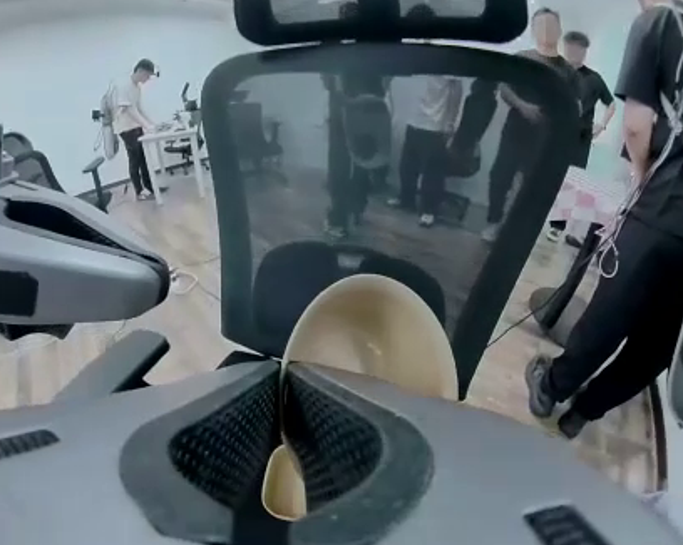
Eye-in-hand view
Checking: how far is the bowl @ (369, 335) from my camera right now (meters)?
Around 0.153 m.
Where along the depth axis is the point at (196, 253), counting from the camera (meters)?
Around 1.726 m.
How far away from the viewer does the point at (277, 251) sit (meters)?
Around 0.405 m.
